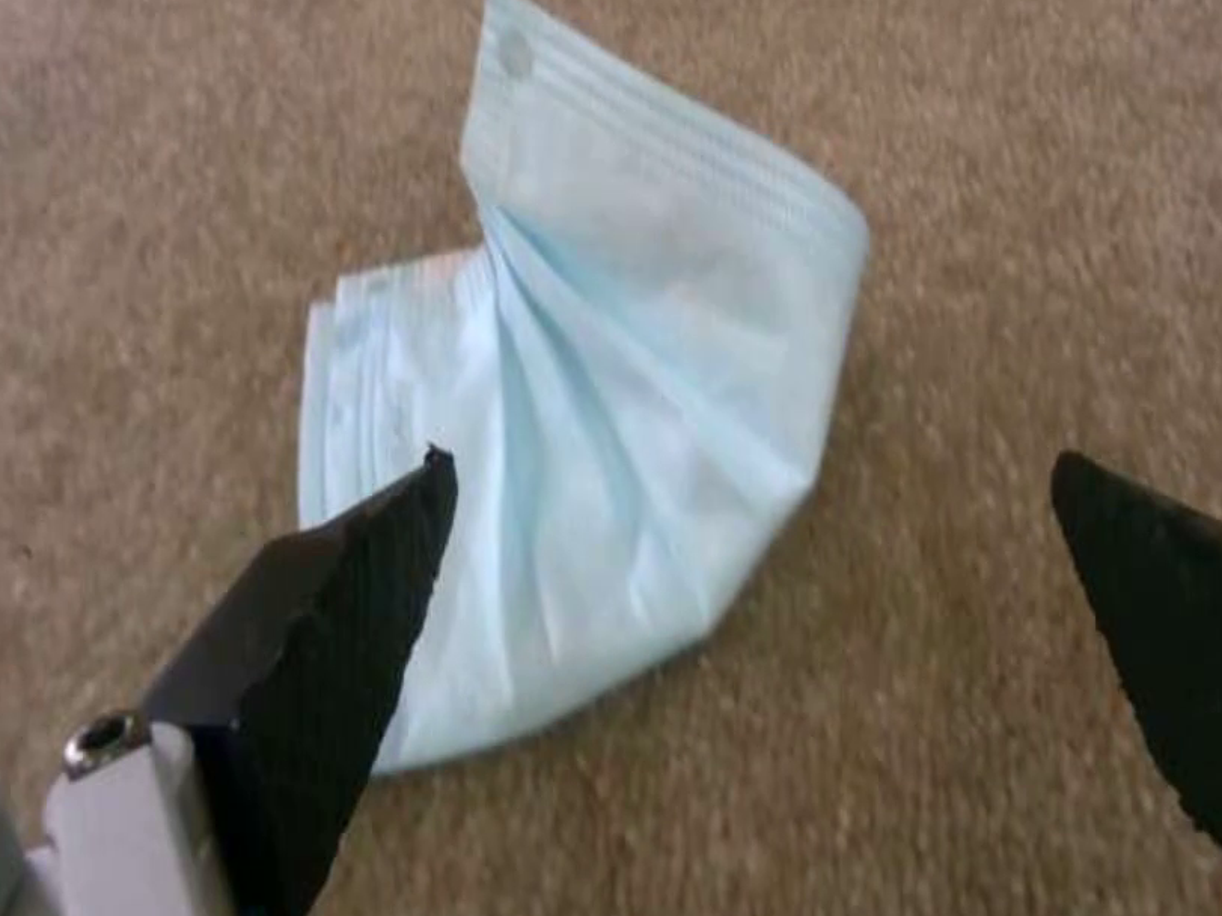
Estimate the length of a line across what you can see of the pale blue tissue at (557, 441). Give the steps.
True size ≈ 11.2 cm
Edges: (310, 308), (764, 553)
Apparent size = √((764 - 310)² + (553 - 308)²) = 516 px
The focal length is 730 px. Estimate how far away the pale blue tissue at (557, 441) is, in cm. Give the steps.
Depth = focal length × true size / apparent size = 730 × 11.2 / 516 = 15.8 cm
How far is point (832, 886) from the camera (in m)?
0.122
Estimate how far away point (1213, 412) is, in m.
0.157
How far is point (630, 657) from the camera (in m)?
0.135
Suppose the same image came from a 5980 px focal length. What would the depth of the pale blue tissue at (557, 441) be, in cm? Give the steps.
Depth = focal length × true size / apparent size = 5980 × 11.2 / 516 = 129.8 cm
